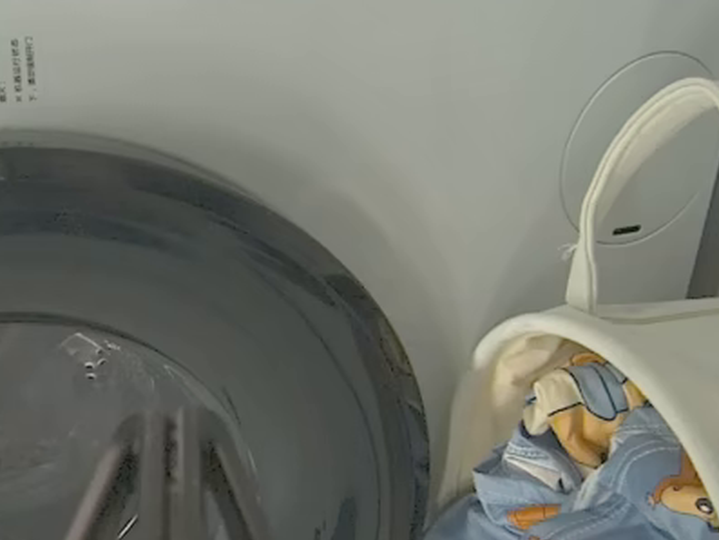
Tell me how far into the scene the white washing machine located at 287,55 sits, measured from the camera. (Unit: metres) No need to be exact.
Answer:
0.44 metres
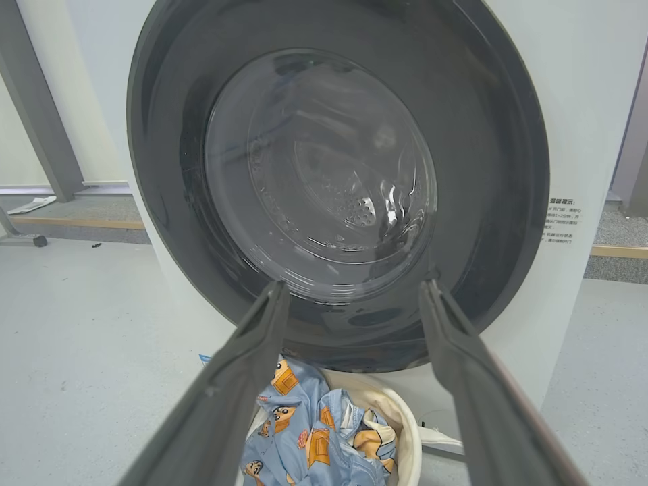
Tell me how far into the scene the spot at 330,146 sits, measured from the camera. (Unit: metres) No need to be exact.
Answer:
0.39 metres
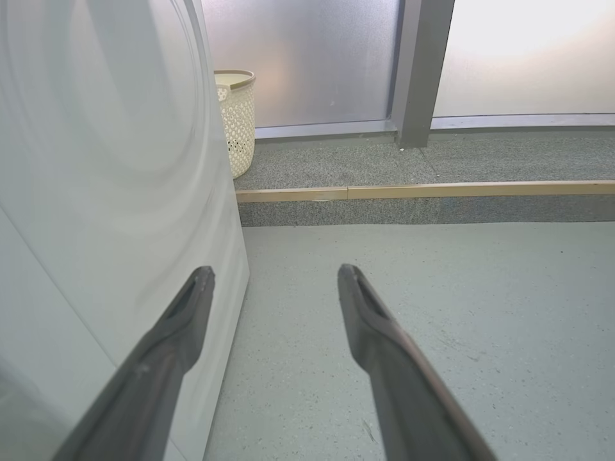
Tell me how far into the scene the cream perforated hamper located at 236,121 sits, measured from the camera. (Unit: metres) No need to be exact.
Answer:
0.78 metres
